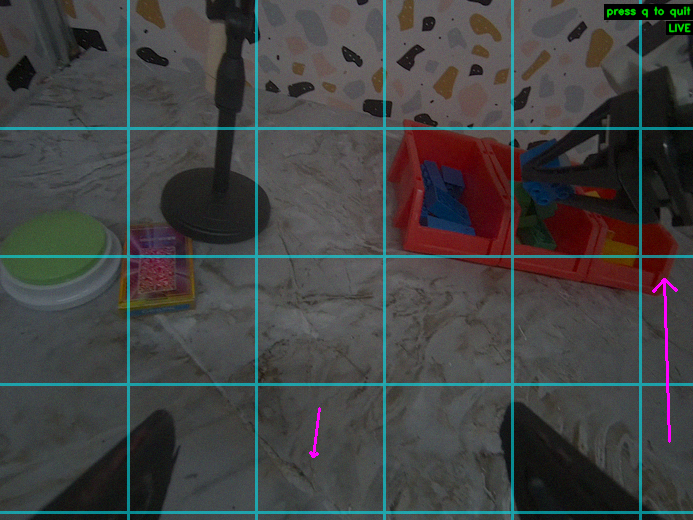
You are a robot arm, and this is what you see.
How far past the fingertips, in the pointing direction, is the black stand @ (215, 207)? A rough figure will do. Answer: Around 10 inches to go.
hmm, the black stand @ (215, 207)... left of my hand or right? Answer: Left, that's it.
